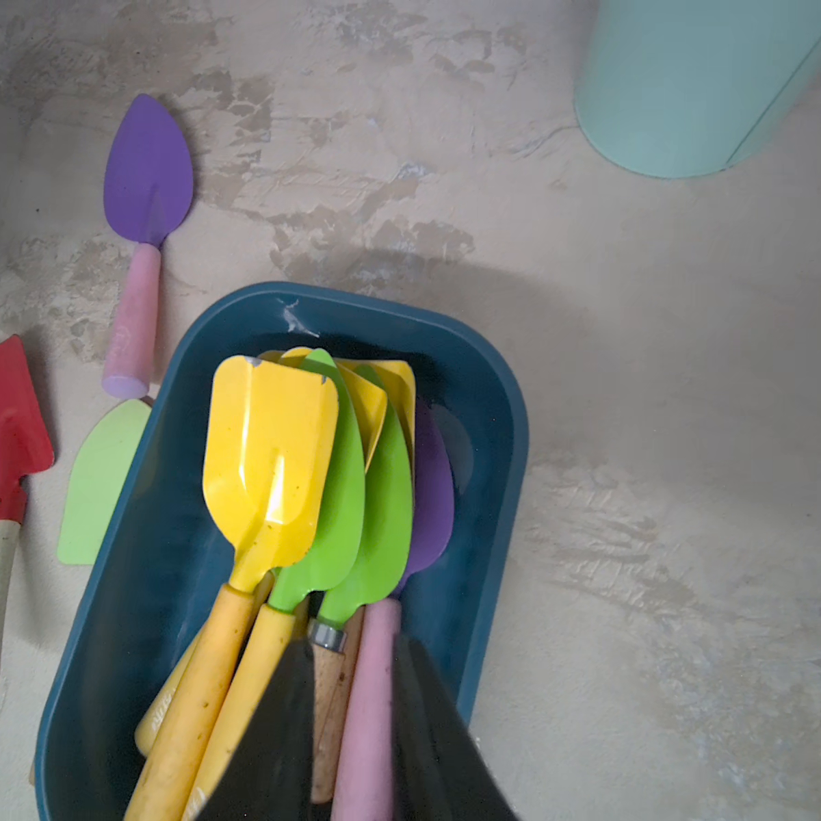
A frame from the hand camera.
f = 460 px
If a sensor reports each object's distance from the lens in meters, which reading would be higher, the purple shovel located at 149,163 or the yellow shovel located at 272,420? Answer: the purple shovel
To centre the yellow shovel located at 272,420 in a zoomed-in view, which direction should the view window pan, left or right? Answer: left
